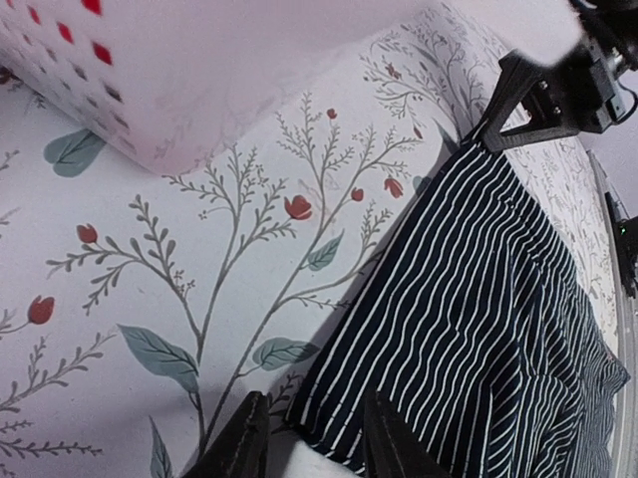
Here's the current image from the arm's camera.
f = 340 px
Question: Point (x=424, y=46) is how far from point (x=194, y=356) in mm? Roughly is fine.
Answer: ~284 millimetres

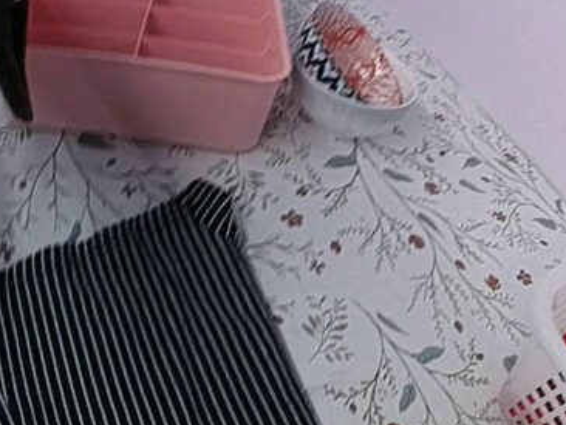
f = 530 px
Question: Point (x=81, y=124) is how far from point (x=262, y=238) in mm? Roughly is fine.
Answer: ~170 millimetres

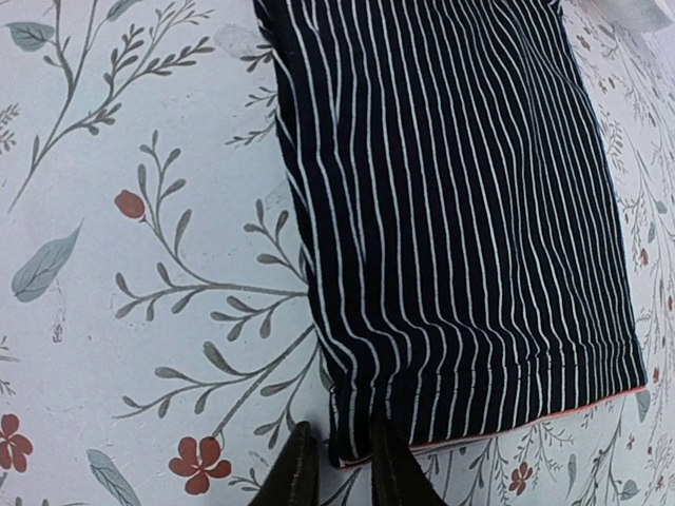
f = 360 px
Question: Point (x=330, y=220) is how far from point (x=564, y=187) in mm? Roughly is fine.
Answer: ~114 millimetres

